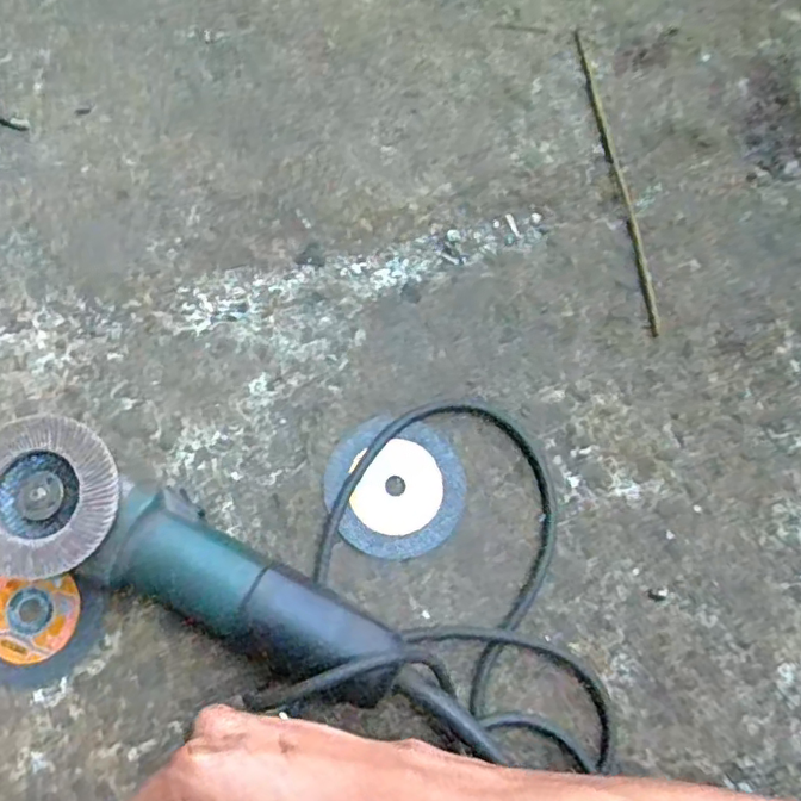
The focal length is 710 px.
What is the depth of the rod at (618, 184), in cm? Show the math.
Opposite edges: (577, 30), (658, 334)
True span ≈ 25.9 cm
Apparent span = √((658 - 577)² + (334 - 30)²) = 315 px
Distance = focal length × true span / apparent span = 710 × 25.9 / 315 = 58.4 cm
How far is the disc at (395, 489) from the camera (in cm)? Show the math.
Opposite edges: (385, 417), (385, 561)
True span ≈ 10.6 cm
Apparent span = 561 - 417 = 144 px
Distance = focal length × true span / apparent span = 710 × 10.6 / 144 = 52.3 cm
